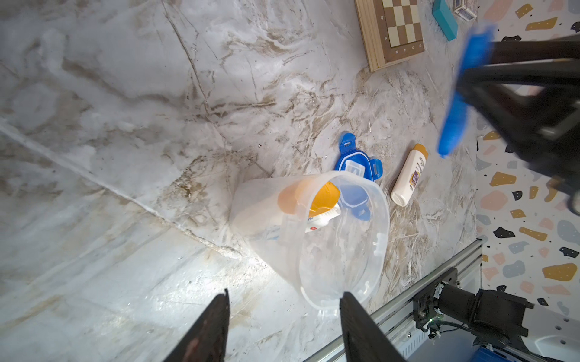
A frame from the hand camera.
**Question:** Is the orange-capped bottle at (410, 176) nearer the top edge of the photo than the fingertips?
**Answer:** Yep.

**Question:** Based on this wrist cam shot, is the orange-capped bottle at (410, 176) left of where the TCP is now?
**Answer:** Nope.

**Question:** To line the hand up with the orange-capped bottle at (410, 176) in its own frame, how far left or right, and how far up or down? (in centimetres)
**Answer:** 22.6 cm to the right and 6.0 cm down.

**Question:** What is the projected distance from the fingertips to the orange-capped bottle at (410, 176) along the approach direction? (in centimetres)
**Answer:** 27.6 cm.

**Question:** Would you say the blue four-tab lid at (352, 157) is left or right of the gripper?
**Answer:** Right.

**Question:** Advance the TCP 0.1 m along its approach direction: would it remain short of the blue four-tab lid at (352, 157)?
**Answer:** Yep.

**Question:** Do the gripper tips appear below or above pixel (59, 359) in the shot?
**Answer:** Above.

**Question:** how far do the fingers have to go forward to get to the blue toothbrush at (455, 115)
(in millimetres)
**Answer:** 128 mm.

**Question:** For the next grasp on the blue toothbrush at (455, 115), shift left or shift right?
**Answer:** Right.

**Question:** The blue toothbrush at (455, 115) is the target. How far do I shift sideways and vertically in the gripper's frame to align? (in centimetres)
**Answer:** 15.1 cm to the right and 6.1 cm up.

